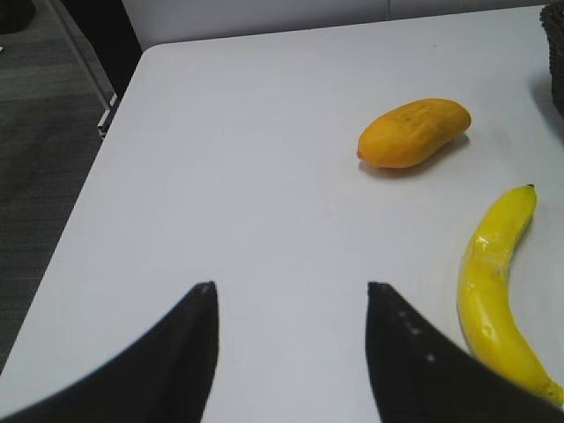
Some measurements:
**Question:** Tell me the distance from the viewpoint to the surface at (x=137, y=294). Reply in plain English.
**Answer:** Looking through the camera, the surface at (x=137, y=294) is about 0.380 meters away.

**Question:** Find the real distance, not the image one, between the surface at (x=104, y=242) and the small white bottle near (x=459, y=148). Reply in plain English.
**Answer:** I can't spot any small white bottle.

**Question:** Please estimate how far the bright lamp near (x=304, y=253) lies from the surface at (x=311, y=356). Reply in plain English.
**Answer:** This photo doesn't show any bright lamp.

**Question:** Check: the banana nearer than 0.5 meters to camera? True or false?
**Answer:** True.

